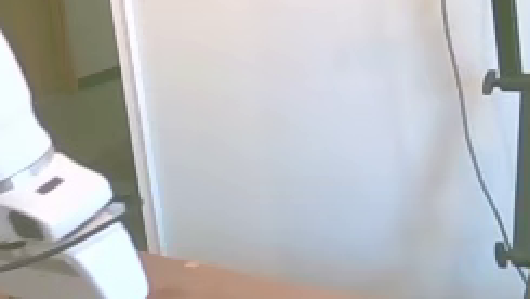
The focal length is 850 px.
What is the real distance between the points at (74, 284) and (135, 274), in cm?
4.8
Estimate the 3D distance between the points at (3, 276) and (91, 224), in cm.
13.9
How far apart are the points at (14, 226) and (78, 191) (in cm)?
5.4
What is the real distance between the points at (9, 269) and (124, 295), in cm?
12.9
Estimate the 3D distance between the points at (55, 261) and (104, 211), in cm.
5.8
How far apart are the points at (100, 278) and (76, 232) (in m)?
0.04
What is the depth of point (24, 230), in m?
0.62
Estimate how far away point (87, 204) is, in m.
0.61
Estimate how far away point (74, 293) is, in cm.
64.8
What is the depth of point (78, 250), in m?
0.61
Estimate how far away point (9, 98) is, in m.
0.62
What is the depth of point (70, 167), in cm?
65.1
